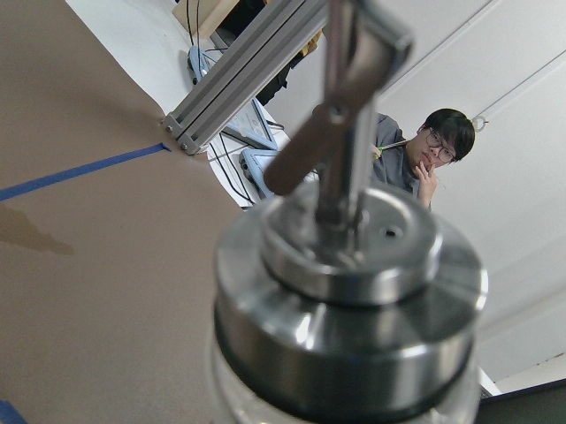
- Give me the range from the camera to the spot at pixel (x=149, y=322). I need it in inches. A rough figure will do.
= 15
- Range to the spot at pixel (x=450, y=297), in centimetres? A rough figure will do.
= 14
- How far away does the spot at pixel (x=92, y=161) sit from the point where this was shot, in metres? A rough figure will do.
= 0.45
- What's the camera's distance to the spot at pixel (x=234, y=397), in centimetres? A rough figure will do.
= 15
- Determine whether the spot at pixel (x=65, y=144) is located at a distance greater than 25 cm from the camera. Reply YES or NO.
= YES
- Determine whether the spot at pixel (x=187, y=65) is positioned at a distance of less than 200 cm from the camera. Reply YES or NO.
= YES
